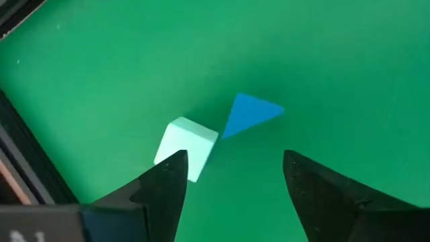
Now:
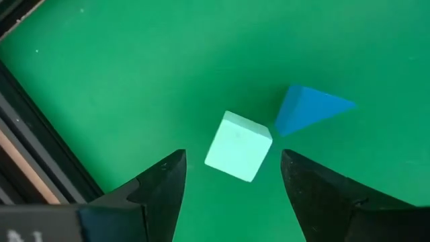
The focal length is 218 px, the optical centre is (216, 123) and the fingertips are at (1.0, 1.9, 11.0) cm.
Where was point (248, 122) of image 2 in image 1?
[193, 125]
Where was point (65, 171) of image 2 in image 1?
[36, 171]
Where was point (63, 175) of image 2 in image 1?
[34, 175]
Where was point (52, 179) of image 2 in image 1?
[24, 180]
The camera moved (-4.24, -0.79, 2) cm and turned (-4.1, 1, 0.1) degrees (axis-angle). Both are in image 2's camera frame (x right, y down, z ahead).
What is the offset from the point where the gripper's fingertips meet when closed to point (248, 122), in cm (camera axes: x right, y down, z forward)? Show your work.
Match in image 1: (193, 125)
Lens distortion: small
Corrected for the turn = (193, 125) rotated by (4.1, -1, -0.1) degrees = (189, 109)
Shift in x = 189 − 248 = -59 px
Pixels from centre = 189 − 216 = -27 px
Depth = (focal length × move right − pixels from centre × move ahead) ÷ shift = (218 × (-4.24) − (-27) × 2) ÷ (-59) = (-924.32 − (-54)) ÷ (-59) = -870.32 ÷ (-59) = 14.8 cm
Right of the camera = (x − centre x) × depth ÷ focal length = (248 − 216) × 14.8 ÷ 218 = 2.2 cm
Down from the camera = (y − centre y) × depth ÷ focal length = (122 − 123) × 14.8 ÷ 218 = -0.1 cm
Offset = (right, down, depth) − fingertips = (2.2, -0.1, 14.8) − (1.0, 1.9, 11.0) = (1.2, -2.0, 3.8) cm
If I closed now, would that point be between the fingertips? no
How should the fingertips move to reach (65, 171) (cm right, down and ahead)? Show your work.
Match in image 1: (36, 171)
Lens distortion: small
Corrected for the turn = (36, 171) rotated by (4.1, -1, -0.1) degrees = (32, 156)
Shift in x = 32 − 65 = -33 px
Pixels from centre = 32 − 216 = -184 px
Depth = (focal length × move right − pixels from centre × move ahead) ÷ shift = (218 × (-4.24) − (-184) × 2) ÷ (-33) = (-924.32 − (-368)) ÷ (-33) = -556.32 ÷ (-33) = 16.9 cm
Right of the camera ≈ -11.9 cm
Down from the camera ≈ 3.7 cm
Offset = (right, down, depth) − fingertips = (-11.9, 3.7, 16.9) − (1.0, 1.9, 11.0) = (-12.9, 1.8, 5.9) cm
If I closed now, would that point be between the fingertips? no
